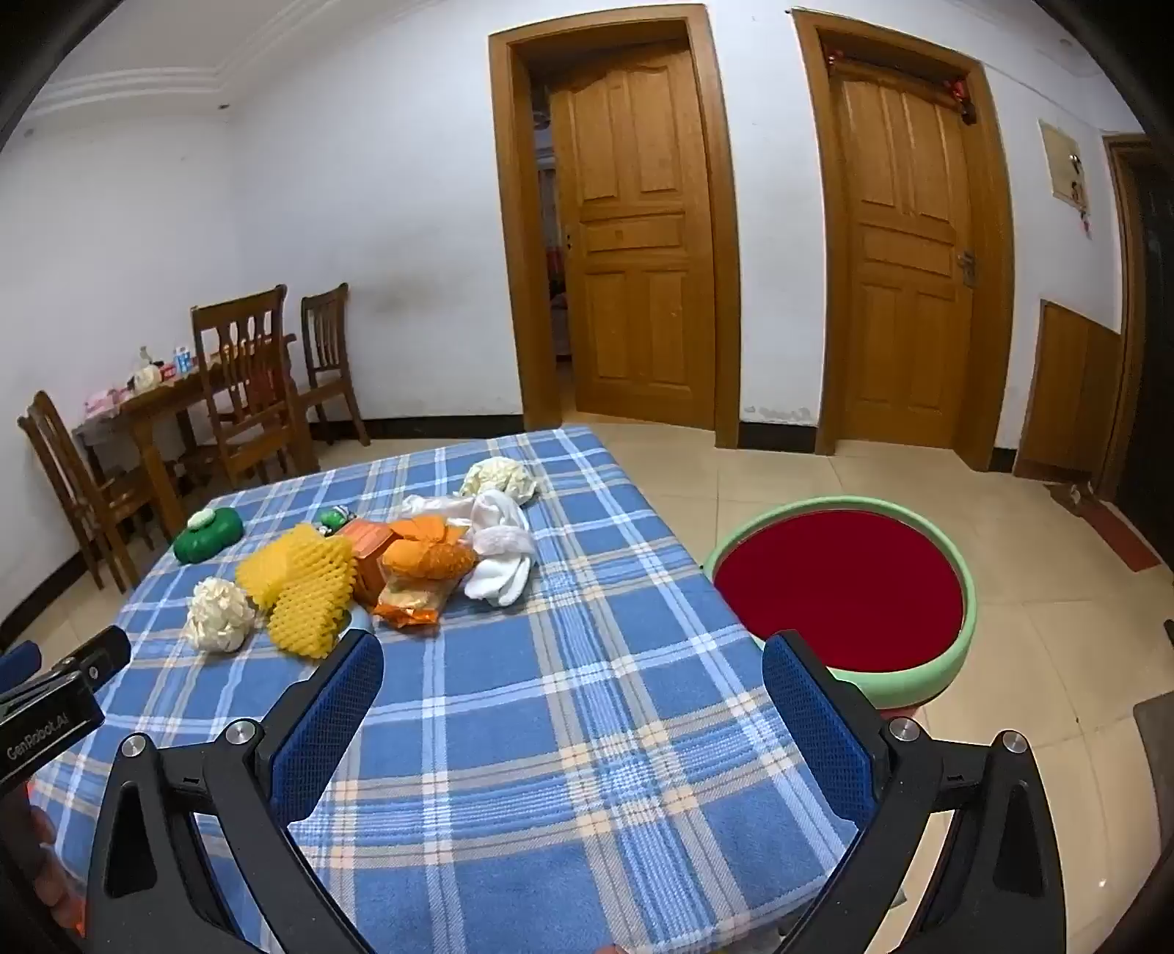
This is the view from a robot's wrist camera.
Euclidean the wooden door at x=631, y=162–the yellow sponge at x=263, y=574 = 218.3cm
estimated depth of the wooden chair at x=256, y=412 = 127.8cm
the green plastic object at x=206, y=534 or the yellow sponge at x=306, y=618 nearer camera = the yellow sponge
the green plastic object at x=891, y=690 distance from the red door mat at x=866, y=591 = 23.3cm
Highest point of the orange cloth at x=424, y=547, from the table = 4.7cm
